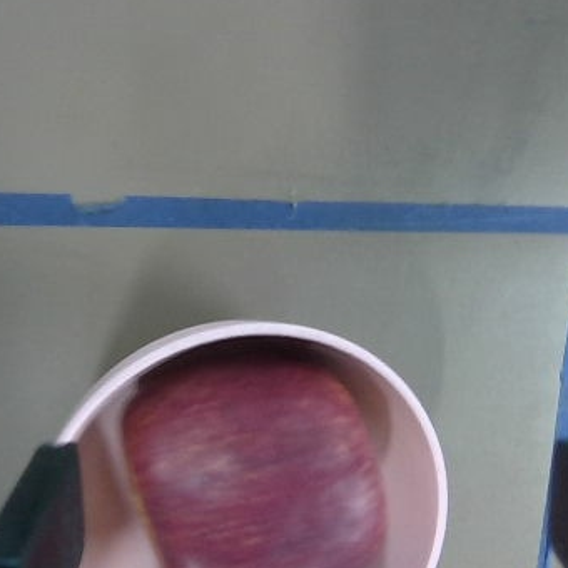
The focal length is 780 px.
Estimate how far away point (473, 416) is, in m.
0.293
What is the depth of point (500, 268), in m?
0.283
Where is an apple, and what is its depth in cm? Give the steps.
Pixel: (249, 451)
Endpoints: (146, 516), (370, 442)
Apparent size = √((370 − 146)² + (516 − 442)²) = 236 px
Actual size ≈ 6.4 cm
Distance from the camera = focal length × actual size ÷ apparent size = 780 × 6.4 ÷ 236 = 21.2 cm
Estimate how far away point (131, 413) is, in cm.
21.6
